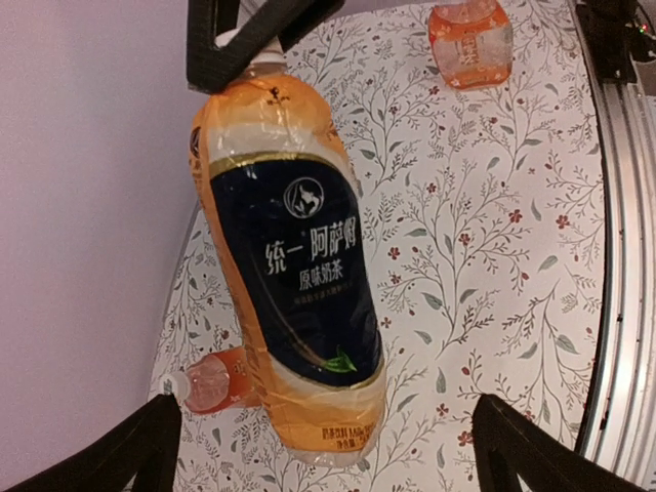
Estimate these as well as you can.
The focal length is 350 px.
Q1. In Hebrew reading order, which of the bottle at pixel x=274, y=178 or the white cap at pixel x=174, y=383 would be read first?
A1. The bottle

Q2. Which word wrongly describes where the bottle at pixel x=274, y=178 is relative to the white cap at pixel x=174, y=383, right or left?
A2. Left

Q3. Rejecting the object shown lower in the frame, which of the bottle at pixel x=274, y=178 or the white cap at pixel x=174, y=383 would be chosen?
A3. The bottle

